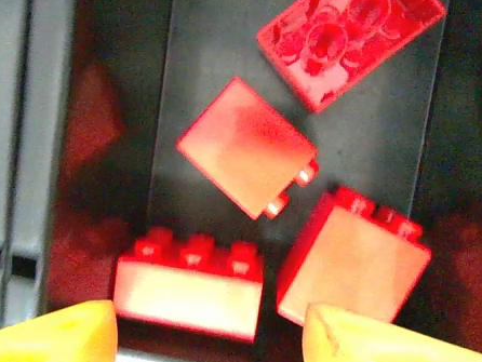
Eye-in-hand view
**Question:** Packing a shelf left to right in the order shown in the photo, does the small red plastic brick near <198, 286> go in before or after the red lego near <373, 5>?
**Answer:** Before

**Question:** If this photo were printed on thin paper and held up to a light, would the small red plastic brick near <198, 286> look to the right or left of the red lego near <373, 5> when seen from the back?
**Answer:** Right

